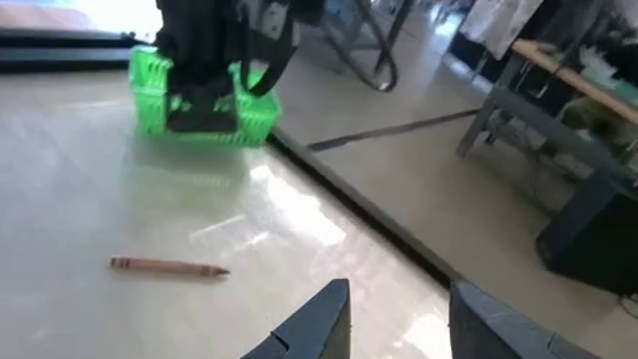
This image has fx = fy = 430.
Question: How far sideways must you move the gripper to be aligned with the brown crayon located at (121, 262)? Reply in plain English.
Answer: Just about 21.1 cm left.

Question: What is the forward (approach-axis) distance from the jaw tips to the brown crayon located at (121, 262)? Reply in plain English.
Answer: About 21.5 cm, forward only.

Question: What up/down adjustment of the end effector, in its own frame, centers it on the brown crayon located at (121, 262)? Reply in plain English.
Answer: You'd move 8.6 cm down.

